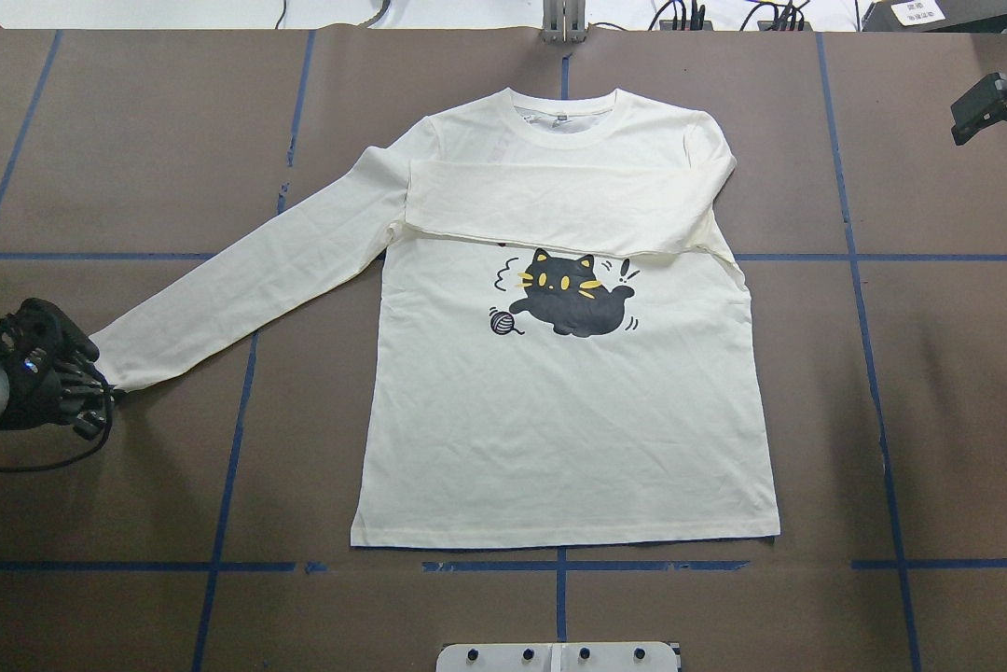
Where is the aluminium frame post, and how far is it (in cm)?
(563, 21), 99.0 cm
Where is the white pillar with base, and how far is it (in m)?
(558, 656), 0.698 m
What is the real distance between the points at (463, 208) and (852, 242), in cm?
54.6
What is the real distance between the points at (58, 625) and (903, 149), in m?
1.245
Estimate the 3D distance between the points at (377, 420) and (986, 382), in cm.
78.0
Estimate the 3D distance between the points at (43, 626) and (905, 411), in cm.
104.0
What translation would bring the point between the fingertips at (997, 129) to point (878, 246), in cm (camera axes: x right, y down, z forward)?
-3.0, 9.7, 20.9
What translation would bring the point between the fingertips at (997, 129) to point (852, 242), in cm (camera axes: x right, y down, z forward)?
-6.4, 8.9, 21.5
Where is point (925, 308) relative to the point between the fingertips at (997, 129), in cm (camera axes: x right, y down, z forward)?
1.9, 18.3, 18.0
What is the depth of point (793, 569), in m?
0.759
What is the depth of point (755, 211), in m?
0.929
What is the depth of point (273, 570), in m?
0.754
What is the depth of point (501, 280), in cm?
88.1
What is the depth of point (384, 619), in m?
0.735
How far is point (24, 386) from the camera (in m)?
0.630
